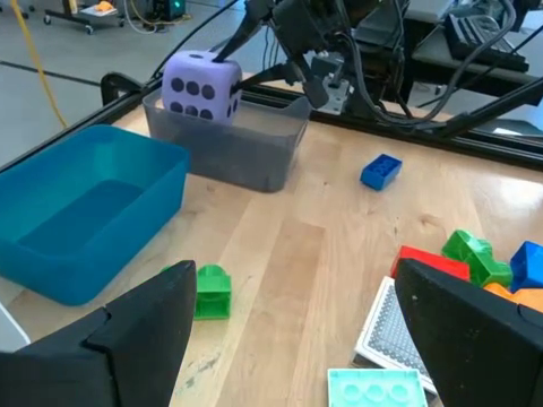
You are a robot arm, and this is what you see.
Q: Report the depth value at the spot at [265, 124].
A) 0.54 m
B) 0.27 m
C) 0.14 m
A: A
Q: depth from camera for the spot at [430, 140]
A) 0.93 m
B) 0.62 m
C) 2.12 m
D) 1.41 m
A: B
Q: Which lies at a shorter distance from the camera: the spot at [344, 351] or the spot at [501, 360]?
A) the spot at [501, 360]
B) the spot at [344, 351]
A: A
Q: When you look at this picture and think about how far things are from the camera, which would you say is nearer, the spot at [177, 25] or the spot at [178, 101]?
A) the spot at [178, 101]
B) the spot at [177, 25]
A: A
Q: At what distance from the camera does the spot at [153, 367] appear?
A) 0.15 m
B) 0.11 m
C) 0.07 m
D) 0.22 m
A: C
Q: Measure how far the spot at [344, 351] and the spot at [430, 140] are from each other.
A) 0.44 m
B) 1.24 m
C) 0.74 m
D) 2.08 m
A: A
